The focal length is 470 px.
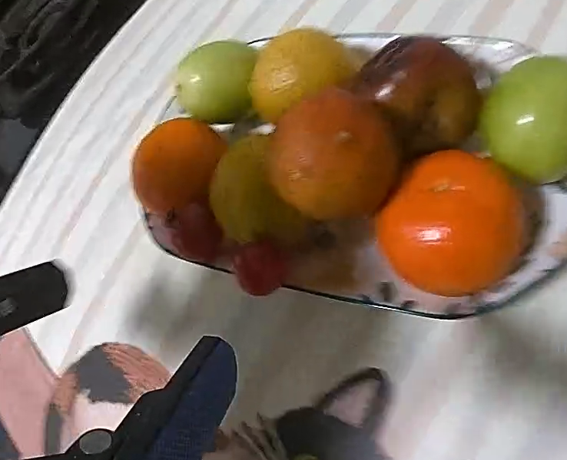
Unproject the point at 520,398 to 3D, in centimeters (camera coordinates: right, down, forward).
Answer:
(10.5, 8.0, 18.9)

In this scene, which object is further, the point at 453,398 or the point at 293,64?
the point at 293,64

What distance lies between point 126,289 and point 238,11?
247mm

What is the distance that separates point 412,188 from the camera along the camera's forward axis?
0.188 metres

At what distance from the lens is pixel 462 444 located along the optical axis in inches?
7.65

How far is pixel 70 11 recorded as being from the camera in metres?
0.508

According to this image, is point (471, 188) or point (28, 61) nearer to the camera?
point (471, 188)

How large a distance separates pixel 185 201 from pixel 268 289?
0.255 feet

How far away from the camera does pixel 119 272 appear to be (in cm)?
33.2

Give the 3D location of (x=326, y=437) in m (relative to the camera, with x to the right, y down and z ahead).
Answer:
(0.017, 0.105, 0.225)

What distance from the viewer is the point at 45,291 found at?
165 mm

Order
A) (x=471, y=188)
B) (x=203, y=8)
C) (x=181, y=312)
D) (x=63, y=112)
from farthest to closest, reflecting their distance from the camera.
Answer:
(x=63, y=112), (x=203, y=8), (x=181, y=312), (x=471, y=188)

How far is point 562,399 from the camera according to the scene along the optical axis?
7.09 inches

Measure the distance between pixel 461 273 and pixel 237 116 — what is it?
0.171 m

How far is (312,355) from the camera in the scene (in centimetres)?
24.4

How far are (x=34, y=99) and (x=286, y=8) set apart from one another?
343mm

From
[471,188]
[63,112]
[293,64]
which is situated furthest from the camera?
[63,112]

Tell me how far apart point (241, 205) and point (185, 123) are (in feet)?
0.254

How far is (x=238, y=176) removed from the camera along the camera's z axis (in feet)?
0.756

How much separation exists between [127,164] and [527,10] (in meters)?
0.320

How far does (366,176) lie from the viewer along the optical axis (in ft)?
0.592

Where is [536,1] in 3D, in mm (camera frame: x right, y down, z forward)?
(163, -158, 262)

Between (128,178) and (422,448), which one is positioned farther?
(128,178)
